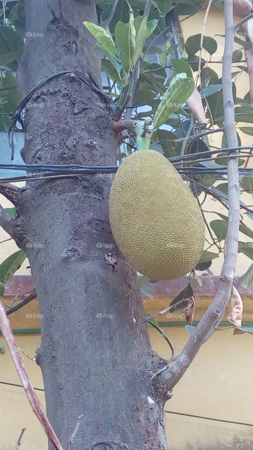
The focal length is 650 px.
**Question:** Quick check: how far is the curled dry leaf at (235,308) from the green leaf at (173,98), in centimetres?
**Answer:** About 53.0 centimetres

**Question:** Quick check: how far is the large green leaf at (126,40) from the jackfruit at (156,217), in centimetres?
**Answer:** About 53.0 centimetres

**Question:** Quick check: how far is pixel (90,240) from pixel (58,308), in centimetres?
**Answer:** About 17.6 centimetres

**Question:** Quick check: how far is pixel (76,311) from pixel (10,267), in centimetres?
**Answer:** About 76.0 centimetres

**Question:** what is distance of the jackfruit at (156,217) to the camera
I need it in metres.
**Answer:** About 1.442 metres

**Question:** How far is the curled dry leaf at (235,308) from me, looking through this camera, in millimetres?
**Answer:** About 1477 millimetres

